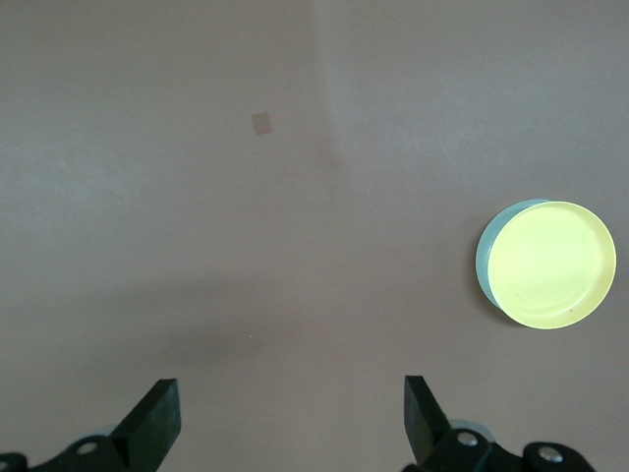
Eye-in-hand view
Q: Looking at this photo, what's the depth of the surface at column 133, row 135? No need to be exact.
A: Roughly 55 cm.
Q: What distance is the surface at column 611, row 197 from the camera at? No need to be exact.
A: 56 cm.
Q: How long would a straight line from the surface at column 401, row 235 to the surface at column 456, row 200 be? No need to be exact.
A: Just about 10 cm.
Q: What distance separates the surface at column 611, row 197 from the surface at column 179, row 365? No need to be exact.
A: roughly 70 cm
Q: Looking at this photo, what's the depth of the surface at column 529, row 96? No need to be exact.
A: The depth is 55 cm.
